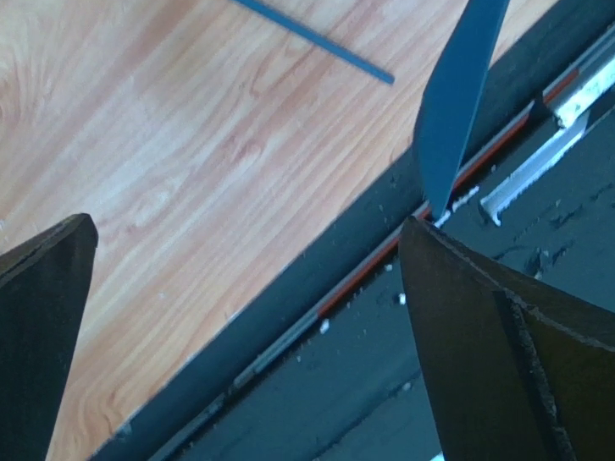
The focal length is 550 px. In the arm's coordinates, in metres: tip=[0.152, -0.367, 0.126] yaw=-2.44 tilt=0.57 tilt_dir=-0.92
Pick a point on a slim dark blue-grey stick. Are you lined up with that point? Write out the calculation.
Slim dark blue-grey stick: pixel (341, 53)
Where the gripper would land: (241, 127)
Offset right in the image ≈ 0.045 m
Offset up in the image ≈ 0.035 m
Image right, in the arm's axes = (cos(yaw), sin(yaw)) = (cos(-2.44), sin(-2.44)) = (-0.764, -0.645)
Image up, in the arm's axes = (-sin(yaw), cos(yaw)) = (0.645, -0.764)
Move = offset right · image right + offset up · image up = 0.045 · (-0.764, -0.645) + 0.035 · (0.645, -0.764) = (-0.012, -0.056) m
Goal = tip + move = (0.152, -0.367) + (-0.012, -0.056) = (0.140, -0.423) m
Length of the move = √((-0.012)² + (-0.056)²) = 0.057 m
Lined up (within 0.02 m)? 0.057 ≥ 0.02, so no
